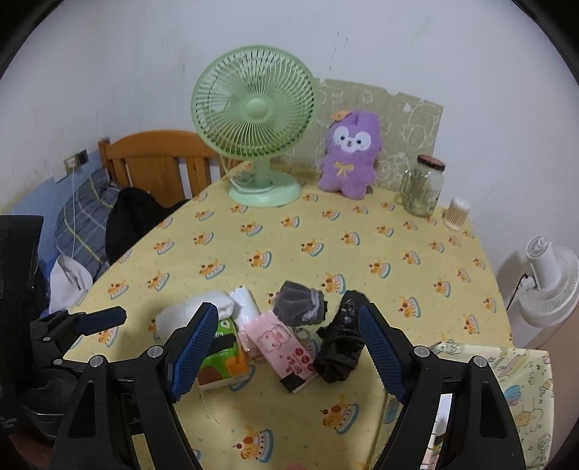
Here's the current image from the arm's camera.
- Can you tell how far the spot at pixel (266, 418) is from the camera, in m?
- approx. 0.168 m
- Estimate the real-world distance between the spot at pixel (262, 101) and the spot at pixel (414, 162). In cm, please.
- approx. 42.7 cm
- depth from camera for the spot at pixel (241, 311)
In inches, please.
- approx. 9.8 in
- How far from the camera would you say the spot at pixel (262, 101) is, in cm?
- approx. 29.0 cm
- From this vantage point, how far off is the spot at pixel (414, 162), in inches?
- approx. 19.4 in
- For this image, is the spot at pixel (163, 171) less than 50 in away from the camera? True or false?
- true
